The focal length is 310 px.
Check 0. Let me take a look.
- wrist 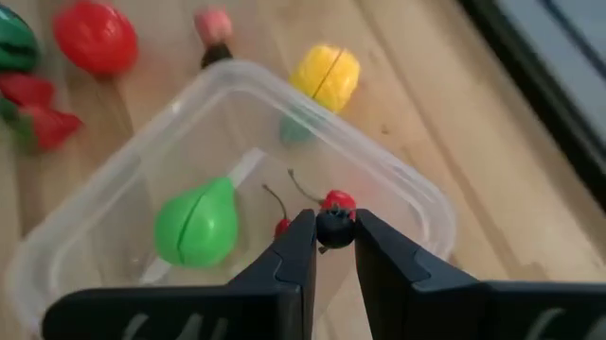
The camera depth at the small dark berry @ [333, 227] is 0.10 m.
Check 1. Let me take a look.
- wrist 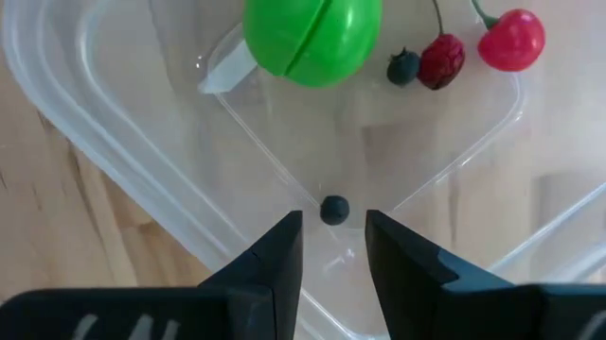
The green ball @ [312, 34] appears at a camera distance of 0.11 m.
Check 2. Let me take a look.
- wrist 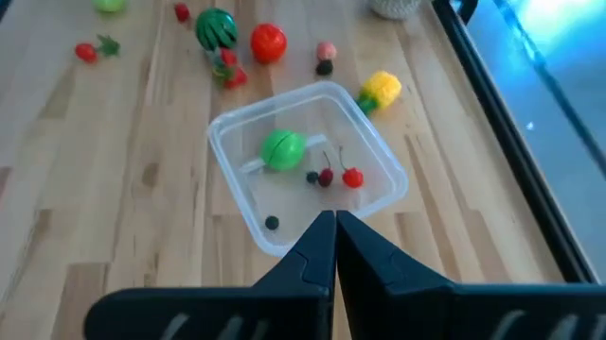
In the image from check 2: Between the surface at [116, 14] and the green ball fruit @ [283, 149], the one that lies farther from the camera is the surface at [116, 14].
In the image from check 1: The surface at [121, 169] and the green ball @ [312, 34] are 0.12 m apart.
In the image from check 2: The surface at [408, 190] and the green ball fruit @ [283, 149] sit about 0.17 m from each other.
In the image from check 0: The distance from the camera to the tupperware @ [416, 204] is 0.24 m.
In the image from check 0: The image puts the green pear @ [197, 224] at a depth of 0.18 m.
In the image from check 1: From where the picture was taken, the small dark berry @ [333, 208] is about 0.16 m away.
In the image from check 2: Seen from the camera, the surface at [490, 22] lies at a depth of 2.11 m.
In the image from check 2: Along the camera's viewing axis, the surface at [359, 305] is 0.07 m out.
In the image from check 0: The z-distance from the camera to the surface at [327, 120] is 0.26 m.
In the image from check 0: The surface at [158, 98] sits 0.26 m from the camera.
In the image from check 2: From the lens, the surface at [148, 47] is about 0.47 m away.
